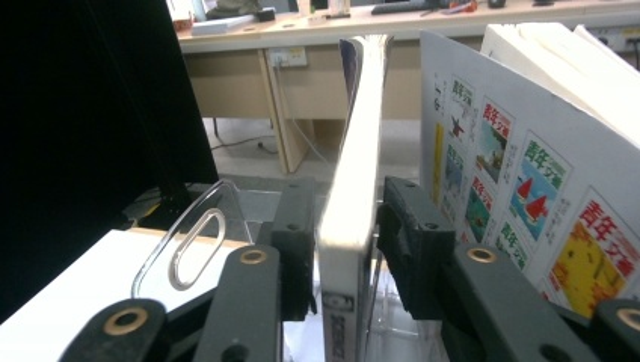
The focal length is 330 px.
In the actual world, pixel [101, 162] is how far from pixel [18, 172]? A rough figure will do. about 287 mm
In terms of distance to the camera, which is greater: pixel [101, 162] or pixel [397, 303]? pixel [101, 162]
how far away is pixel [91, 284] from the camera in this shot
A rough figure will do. about 415 mm
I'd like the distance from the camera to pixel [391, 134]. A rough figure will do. about 2059 mm
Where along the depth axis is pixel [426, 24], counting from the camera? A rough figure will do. about 1207 mm
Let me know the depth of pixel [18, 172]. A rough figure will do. about 1066 mm
